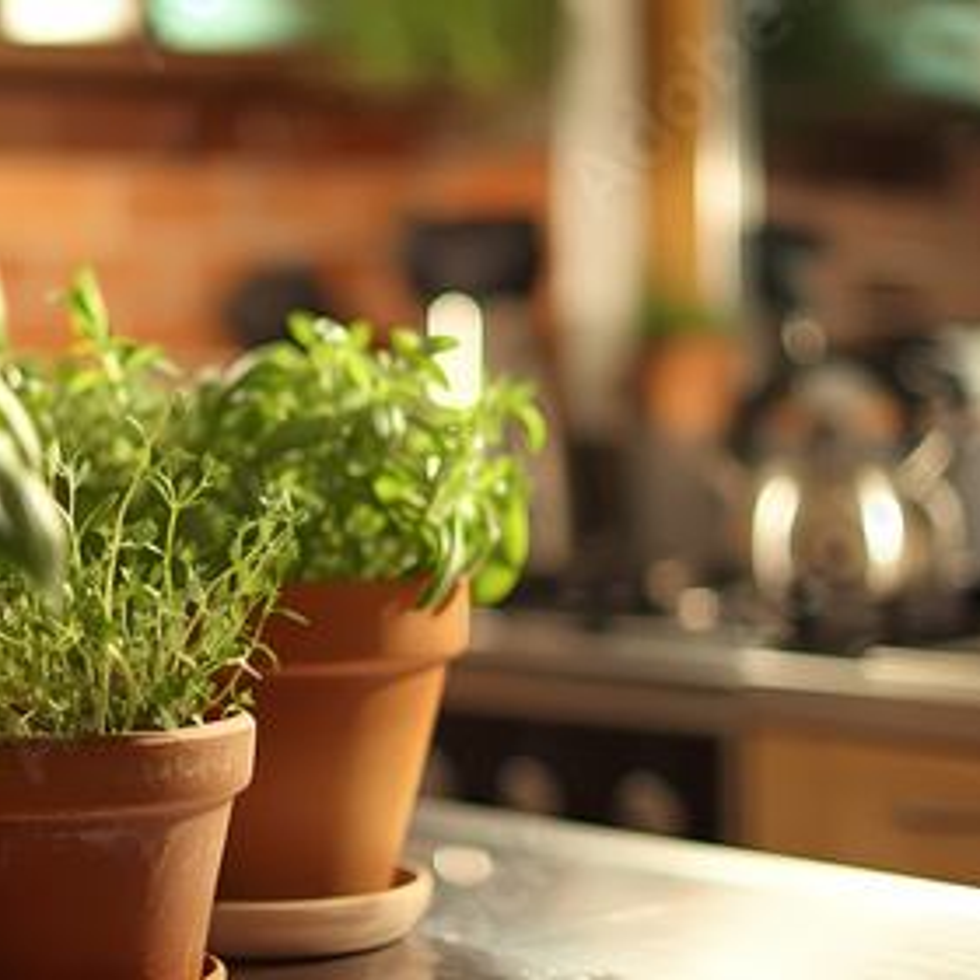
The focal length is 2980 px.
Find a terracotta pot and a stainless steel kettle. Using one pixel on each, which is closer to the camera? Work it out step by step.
Terracotta pot: at (341, 736), depth ~ 118.6 cm
Stainless steel kettle: at (848, 491), depth ~ 239.6 cm
Compare the depths: 118.6 < 239.6
Closer to the camera: terracotta pot
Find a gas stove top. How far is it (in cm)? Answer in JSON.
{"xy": [824, 621], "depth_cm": 227.4}
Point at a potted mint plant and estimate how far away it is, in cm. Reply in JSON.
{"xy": [362, 582], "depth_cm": 118.3}
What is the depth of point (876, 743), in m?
2.077
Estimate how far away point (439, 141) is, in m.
2.966
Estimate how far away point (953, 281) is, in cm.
258.7
